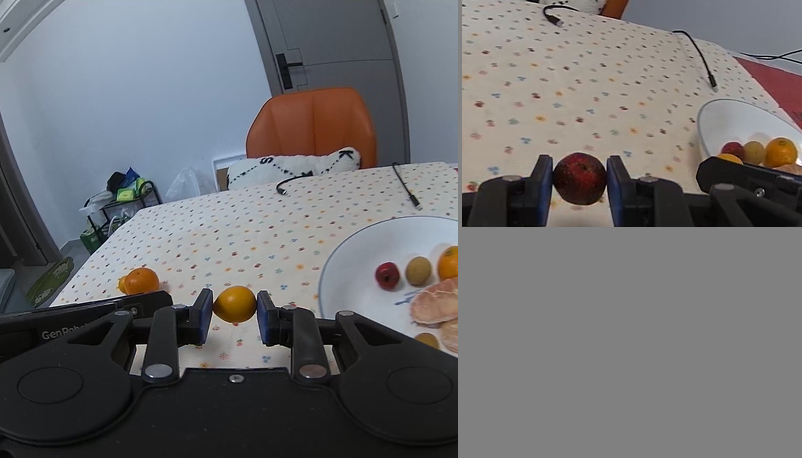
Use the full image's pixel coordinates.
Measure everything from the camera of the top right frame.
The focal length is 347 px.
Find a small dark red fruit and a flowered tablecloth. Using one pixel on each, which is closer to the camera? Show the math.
Small dark red fruit: pixel (580, 178), depth ≈ 13.5 cm
Flowered tablecloth: pixel (502, 69), depth ≈ 33.7 cm
Compare the depths: 13.5 < 33.7
Closer: small dark red fruit
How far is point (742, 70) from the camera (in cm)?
58.3
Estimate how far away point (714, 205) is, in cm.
9.1
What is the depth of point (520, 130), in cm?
27.1
